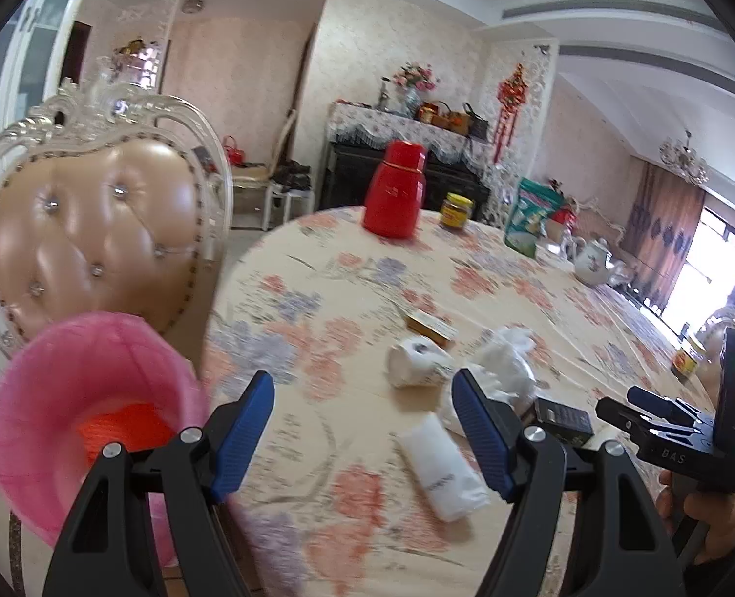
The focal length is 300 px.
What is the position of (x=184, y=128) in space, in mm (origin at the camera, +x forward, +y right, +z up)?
(404, -328, 306)

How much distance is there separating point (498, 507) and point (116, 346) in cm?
40.8

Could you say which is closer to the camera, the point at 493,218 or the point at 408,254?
the point at 408,254

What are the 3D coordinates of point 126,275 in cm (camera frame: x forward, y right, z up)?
(37.0, -38.7, 3.8)

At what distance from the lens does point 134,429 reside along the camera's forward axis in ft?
0.786

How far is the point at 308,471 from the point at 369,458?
0.178ft

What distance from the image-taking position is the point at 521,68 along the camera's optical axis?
76.24 inches

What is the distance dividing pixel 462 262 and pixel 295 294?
0.431m

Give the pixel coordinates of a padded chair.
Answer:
[95, 231]

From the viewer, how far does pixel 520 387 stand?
0.287m

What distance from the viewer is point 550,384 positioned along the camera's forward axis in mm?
366

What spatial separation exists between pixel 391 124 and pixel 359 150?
370 mm

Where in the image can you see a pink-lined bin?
(84, 414)

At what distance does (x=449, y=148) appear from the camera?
8.066 feet

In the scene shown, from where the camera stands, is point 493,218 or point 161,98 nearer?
point 161,98

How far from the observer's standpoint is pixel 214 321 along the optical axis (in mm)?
334

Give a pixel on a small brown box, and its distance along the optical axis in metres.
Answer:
[430, 326], 0.401 metres

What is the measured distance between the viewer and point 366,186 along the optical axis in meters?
2.338

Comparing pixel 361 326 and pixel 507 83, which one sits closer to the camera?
pixel 361 326

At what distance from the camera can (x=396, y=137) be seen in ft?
7.502

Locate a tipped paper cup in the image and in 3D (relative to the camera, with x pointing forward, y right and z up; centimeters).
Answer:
(413, 364), at (28.5, 4.5, -6.4)

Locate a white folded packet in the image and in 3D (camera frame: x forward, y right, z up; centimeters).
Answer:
(442,469), at (20.0, 5.8, -13.2)
